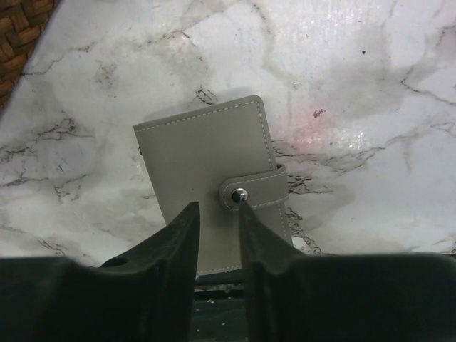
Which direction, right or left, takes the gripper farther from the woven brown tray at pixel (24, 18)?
right
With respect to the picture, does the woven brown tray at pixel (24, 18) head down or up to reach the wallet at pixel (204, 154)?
down
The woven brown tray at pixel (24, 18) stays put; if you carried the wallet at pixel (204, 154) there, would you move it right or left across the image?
left
